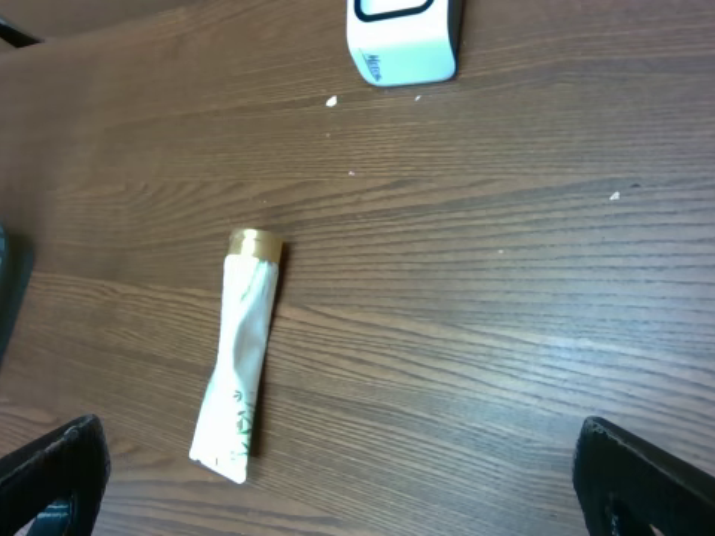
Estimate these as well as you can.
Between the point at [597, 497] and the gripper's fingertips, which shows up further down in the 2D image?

the point at [597, 497]

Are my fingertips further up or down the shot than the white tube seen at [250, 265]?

down

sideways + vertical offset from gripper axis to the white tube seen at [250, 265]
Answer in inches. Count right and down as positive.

(-3.1, 4.1)

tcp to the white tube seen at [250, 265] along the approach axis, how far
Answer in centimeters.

31.0

